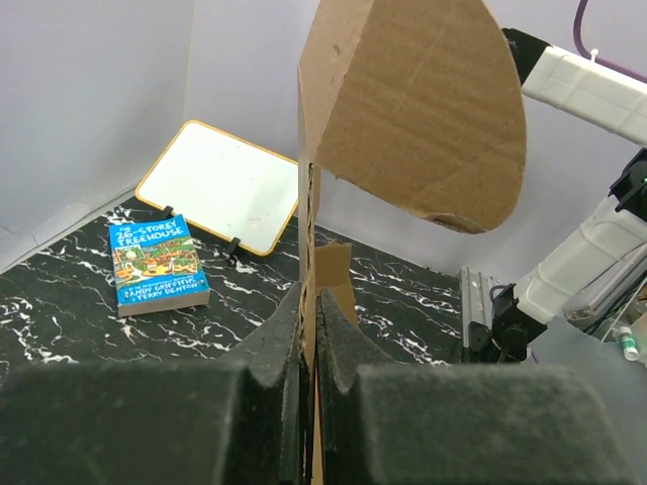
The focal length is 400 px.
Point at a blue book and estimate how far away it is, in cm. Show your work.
Pixel: (160, 277)
Opposite edges: (114, 271), (198, 259)
Size in pixels = sqrt((198 - 114)^2 + (271 - 259)^2) = 85 px
True size ≈ 12.8 cm
Distance = focal length * true size / size in pixels = 400 * 12.8 / 85 = 60.2 cm
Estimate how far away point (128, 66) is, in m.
0.713
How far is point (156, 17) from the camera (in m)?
0.727
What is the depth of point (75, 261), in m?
0.628
